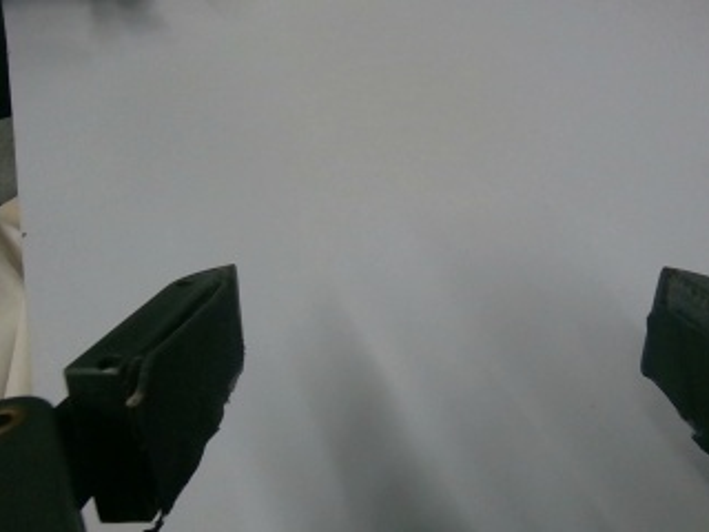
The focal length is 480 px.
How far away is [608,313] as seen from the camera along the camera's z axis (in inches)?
5.67

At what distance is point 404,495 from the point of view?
0.13m

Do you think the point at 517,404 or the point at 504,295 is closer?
the point at 517,404

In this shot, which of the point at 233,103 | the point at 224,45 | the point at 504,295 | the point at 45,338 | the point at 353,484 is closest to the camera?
the point at 353,484

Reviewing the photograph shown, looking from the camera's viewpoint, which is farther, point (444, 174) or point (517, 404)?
point (444, 174)

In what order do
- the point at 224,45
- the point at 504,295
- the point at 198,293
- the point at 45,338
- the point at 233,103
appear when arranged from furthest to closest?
the point at 224,45 → the point at 233,103 → the point at 45,338 → the point at 504,295 → the point at 198,293

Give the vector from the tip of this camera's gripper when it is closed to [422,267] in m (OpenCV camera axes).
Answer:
(0.006, -0.006, 0.058)

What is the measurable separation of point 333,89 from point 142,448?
0.705 feet

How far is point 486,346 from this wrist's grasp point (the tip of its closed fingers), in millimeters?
46

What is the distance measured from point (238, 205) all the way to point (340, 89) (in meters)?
0.09

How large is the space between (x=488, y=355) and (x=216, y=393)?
0.09m

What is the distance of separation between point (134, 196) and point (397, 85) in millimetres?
135

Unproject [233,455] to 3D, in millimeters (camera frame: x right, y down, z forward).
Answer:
(-35, 55, 144)

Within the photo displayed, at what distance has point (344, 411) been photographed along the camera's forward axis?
0.14m

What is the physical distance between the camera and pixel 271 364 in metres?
0.16

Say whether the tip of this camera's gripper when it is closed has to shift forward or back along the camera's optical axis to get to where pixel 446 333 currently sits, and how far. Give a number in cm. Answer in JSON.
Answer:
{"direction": "forward", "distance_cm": 4.1}

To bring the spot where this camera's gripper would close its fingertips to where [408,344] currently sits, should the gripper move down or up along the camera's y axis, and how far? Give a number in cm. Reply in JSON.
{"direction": "down", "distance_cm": 1.9}

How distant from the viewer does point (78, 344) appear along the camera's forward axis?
0.18 meters

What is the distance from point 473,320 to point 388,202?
0.204 ft

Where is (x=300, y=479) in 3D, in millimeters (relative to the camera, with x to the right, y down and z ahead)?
(-15, 60, 135)

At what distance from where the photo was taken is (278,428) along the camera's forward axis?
146 millimetres

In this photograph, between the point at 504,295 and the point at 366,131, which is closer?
the point at 504,295

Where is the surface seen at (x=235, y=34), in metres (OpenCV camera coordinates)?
(-0.073, -0.143, 0.302)

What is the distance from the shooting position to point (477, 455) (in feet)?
0.42

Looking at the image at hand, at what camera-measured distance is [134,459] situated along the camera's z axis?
0.07 metres

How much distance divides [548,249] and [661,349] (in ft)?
0.27

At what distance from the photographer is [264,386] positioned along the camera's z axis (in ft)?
0.51
